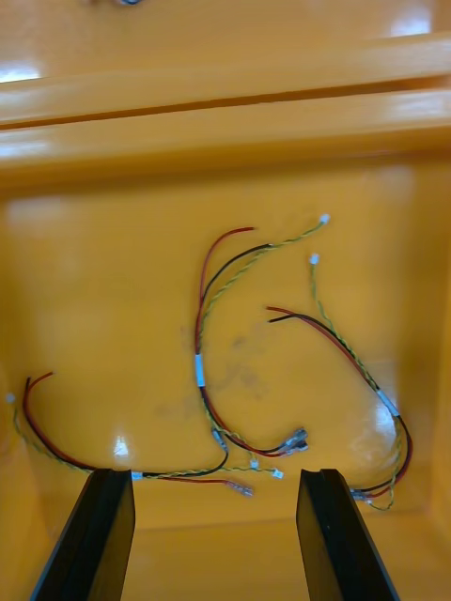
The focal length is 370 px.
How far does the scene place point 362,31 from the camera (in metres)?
0.195

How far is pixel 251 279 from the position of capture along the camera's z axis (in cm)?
23.3

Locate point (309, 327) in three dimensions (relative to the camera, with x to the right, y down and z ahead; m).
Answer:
(0.060, 0.018, 0.243)

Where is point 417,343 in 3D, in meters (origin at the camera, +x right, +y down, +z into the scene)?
(0.134, 0.029, 0.247)

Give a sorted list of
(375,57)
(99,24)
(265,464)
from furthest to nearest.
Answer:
(265,464) → (99,24) → (375,57)

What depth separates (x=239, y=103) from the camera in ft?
0.488

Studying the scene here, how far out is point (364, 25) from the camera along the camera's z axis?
0.195 m

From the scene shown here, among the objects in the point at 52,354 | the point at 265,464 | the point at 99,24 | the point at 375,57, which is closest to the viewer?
the point at 375,57

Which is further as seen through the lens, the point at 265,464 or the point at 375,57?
the point at 265,464

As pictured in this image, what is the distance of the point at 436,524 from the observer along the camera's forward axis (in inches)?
10.81

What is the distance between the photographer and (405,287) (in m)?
0.236

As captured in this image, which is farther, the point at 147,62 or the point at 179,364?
the point at 179,364

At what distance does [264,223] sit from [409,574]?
253 millimetres

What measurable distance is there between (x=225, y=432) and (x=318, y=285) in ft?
0.400

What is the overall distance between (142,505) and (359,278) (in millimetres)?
231

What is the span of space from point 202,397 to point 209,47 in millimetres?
211

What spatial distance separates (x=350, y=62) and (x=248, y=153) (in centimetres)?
5.3

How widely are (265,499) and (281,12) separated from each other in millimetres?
316

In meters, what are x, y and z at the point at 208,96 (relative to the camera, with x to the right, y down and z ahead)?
(-0.004, -0.081, 0.147)

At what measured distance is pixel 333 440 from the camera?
0.877 feet

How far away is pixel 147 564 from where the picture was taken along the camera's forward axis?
0.269 m

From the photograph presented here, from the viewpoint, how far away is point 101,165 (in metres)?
0.164

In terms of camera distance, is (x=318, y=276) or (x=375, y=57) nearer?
(x=375, y=57)
